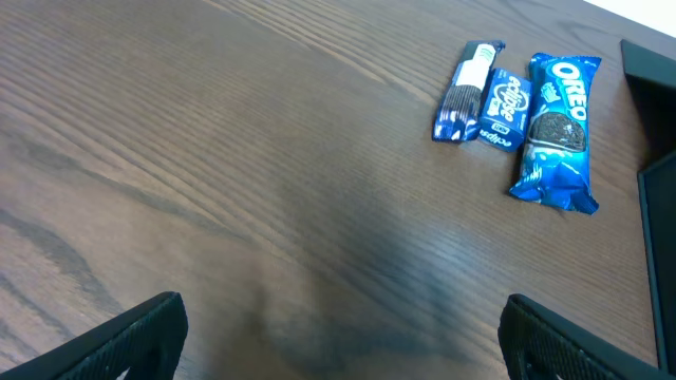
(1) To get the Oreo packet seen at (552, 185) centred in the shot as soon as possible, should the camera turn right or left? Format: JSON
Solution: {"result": "right"}
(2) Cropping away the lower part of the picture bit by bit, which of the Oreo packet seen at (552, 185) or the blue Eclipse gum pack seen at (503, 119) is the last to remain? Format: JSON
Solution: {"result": "the blue Eclipse gum pack"}
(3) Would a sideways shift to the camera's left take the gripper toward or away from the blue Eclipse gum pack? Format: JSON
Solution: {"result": "away from"}
